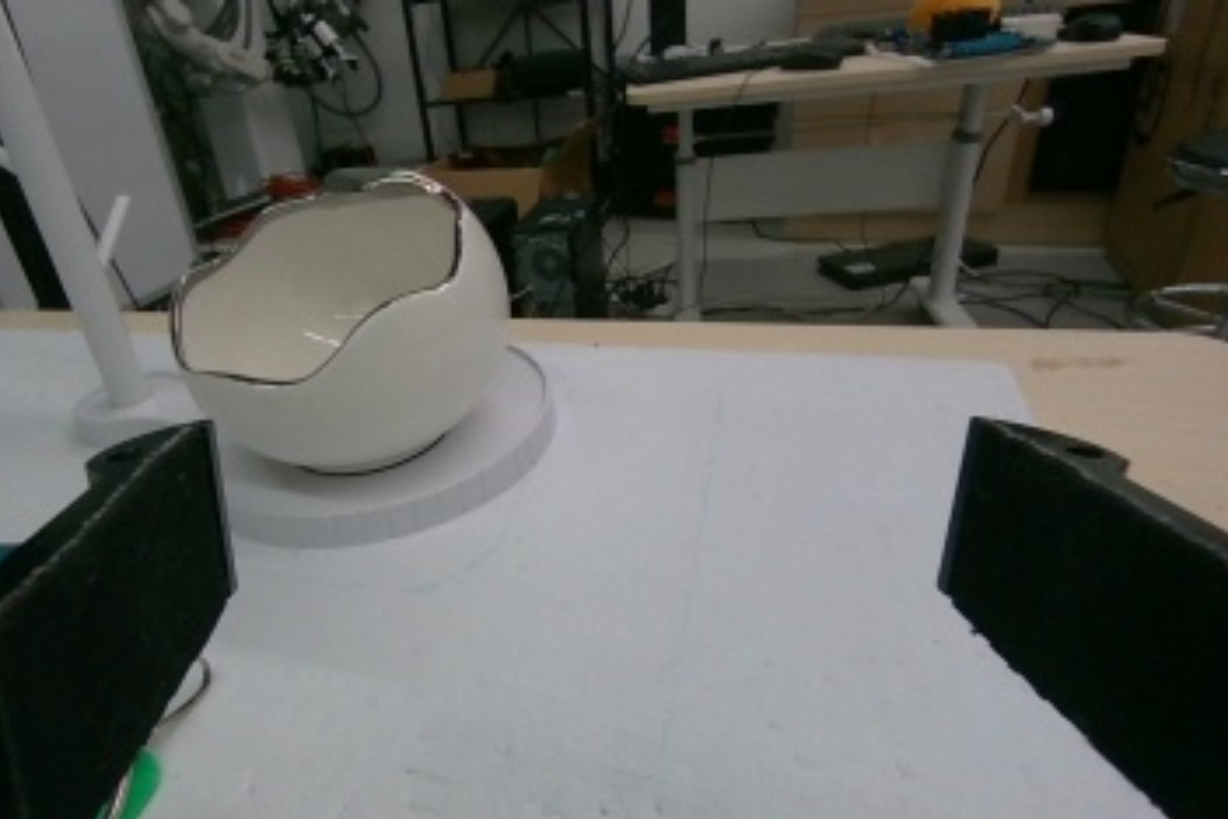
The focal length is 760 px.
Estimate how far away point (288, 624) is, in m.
0.257
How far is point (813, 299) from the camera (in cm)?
204.5
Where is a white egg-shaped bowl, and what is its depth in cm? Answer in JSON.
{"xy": [337, 264], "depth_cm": 34.9}
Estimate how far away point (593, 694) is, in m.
0.217
